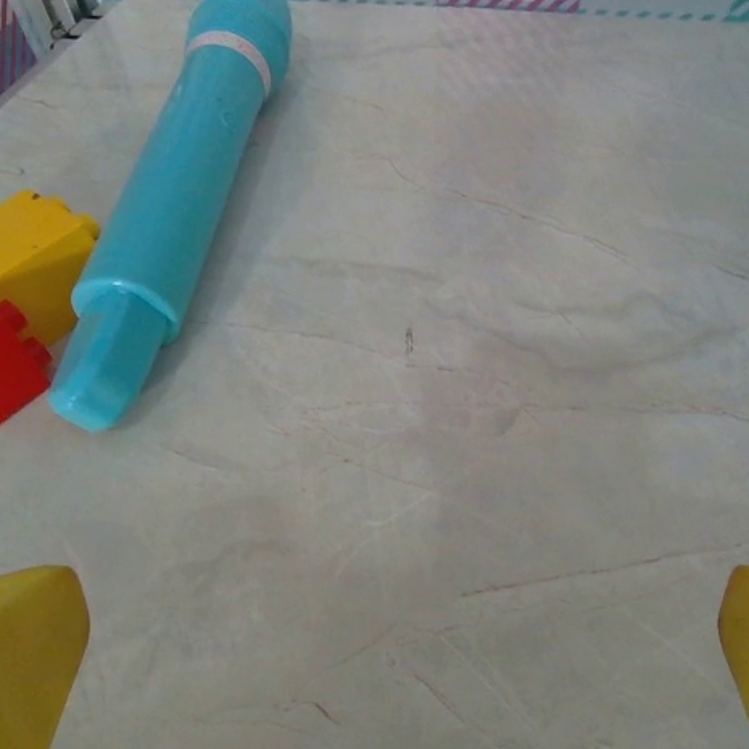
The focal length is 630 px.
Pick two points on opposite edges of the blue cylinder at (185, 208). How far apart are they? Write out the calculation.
Physical size ≈ 3.2 cm
Endpoints: (127, 183), (218, 222)
Size in pixels = √((218 - 127)² + (222 - 183)²) = 99 px
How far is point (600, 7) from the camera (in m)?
0.383
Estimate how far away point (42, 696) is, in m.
0.084
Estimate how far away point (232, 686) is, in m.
0.139
